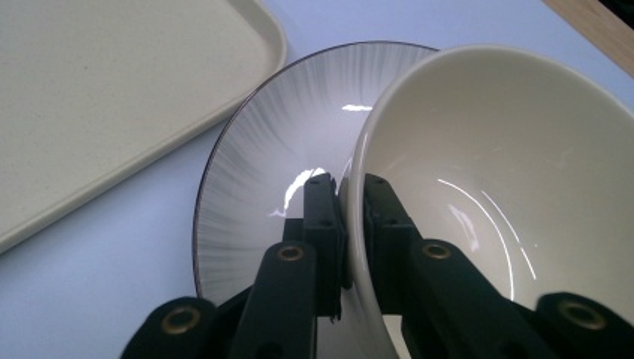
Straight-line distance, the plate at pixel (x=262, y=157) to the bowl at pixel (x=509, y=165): 4.4 inches.
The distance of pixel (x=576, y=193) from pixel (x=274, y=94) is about 5.2 inches.
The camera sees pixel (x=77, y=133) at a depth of 5.6 inches.
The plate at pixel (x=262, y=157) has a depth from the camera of 5.5 inches.
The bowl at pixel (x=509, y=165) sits 5.9 inches from the camera.
